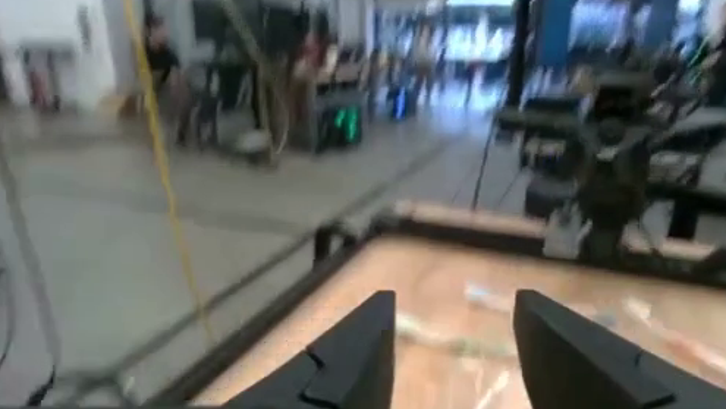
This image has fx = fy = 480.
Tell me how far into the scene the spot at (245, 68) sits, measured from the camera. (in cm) 473.6
